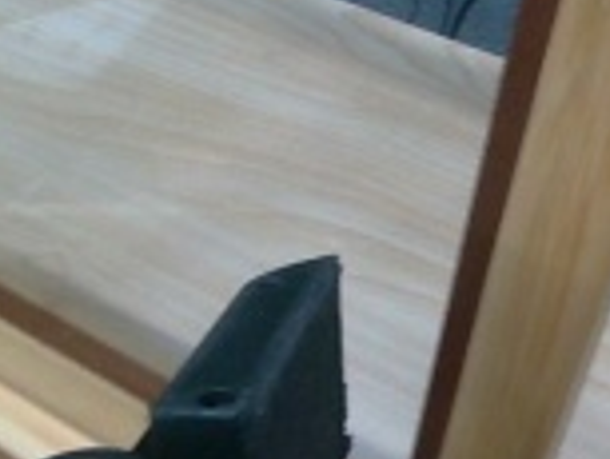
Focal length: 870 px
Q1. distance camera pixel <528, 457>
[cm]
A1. The depth is 14.0cm.

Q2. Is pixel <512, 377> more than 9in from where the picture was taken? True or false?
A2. false

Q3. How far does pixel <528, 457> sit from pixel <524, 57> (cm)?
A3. I'd say 6.7cm.

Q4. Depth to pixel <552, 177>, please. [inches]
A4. Roughly 4.6in from the viewpoint.

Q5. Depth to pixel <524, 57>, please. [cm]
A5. That's 11.3cm.

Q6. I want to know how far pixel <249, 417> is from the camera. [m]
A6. I'd estimate 0.072m.

